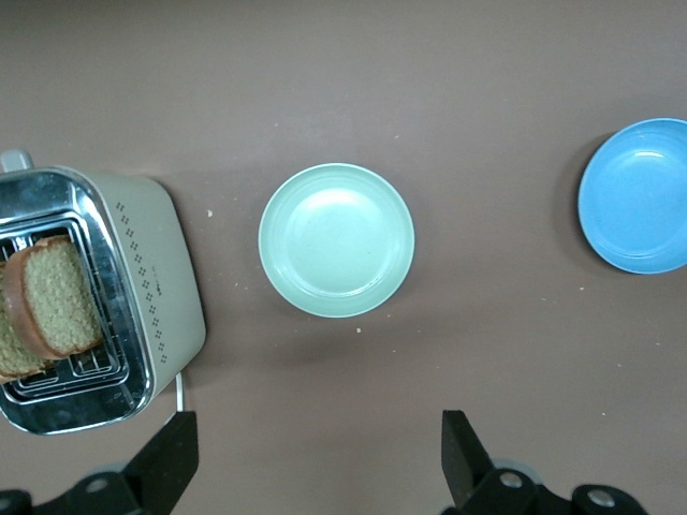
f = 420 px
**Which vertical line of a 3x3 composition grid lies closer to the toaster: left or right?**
Left.

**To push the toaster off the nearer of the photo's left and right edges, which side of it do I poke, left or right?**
Right.

